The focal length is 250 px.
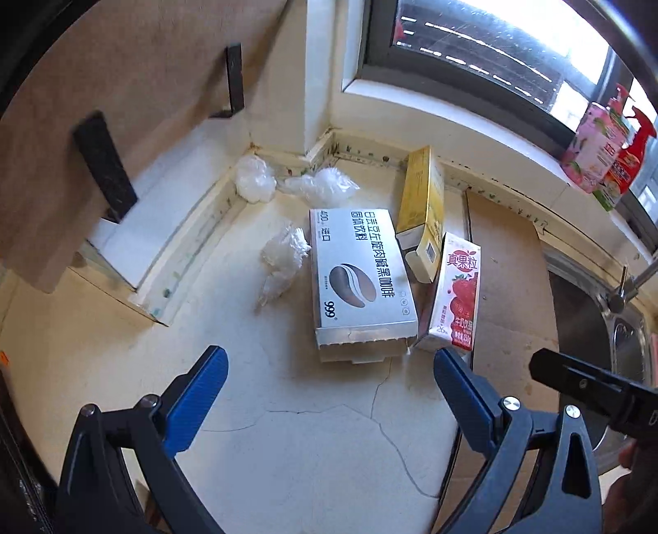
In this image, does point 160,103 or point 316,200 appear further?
point 316,200

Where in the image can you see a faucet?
(621, 288)

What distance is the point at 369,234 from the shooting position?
26.2 cm

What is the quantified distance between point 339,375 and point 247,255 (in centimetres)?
16.7

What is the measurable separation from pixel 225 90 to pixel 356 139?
244 mm

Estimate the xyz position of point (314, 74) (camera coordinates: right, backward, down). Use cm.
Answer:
(-1.7, -23.9, -25.3)

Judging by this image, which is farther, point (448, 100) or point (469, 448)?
point (448, 100)

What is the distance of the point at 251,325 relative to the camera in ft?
0.80

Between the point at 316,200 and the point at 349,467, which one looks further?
the point at 316,200

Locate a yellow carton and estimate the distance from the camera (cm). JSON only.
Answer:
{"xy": [421, 209], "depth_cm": 25.1}

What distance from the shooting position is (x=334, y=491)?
16.6cm

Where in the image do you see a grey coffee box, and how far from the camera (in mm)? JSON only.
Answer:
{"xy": [360, 283], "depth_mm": 232}

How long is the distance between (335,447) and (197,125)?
31.9 centimetres

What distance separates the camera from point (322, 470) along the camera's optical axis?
0.18 metres

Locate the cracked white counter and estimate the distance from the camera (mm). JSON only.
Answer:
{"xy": [295, 419], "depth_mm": 201}

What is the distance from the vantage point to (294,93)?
246mm

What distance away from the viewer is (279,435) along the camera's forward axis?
7.56 inches

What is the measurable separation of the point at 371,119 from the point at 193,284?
0.35 meters

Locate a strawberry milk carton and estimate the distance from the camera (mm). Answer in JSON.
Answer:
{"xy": [455, 293], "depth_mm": 232}

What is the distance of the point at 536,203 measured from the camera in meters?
0.34

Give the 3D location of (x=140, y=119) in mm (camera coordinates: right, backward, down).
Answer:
(-120, -104, -102)

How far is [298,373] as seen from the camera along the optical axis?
0.22 metres
